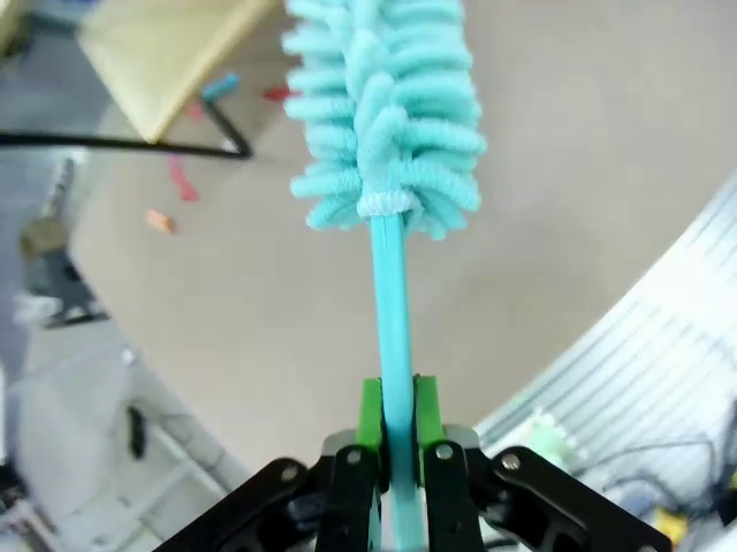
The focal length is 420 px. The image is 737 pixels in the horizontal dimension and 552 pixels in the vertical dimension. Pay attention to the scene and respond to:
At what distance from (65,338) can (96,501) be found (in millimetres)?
1363

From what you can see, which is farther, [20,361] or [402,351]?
[20,361]

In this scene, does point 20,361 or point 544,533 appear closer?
point 544,533

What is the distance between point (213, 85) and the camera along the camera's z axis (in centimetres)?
44.3

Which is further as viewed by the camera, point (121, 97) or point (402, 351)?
point (121, 97)

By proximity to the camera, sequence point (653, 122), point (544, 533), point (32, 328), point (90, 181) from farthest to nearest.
point (32, 328) > point (90, 181) > point (653, 122) > point (544, 533)

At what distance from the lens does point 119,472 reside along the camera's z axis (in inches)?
81.39

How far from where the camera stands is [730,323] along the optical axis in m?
0.447

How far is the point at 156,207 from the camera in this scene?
0.498 metres

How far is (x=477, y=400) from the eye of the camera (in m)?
0.429

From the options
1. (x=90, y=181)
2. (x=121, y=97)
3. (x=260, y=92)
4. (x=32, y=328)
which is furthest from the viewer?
(x=32, y=328)

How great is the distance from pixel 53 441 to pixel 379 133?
3.502 meters

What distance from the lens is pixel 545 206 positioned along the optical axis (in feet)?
1.222

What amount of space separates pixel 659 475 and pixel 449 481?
2.197ft

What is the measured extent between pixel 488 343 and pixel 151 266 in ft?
1.444

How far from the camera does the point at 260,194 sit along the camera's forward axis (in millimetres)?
451

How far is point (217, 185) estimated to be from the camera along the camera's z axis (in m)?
0.465

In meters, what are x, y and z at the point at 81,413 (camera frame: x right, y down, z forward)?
(-1.801, 0.815, 2.072)

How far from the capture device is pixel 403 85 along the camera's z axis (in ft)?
0.384

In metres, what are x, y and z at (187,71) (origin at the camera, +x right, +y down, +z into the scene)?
(-0.143, -0.164, 0.275)

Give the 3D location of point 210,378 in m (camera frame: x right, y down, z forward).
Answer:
(-0.216, 0.129, 0.524)

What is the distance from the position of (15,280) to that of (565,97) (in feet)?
10.203

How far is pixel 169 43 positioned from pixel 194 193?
0.226 metres
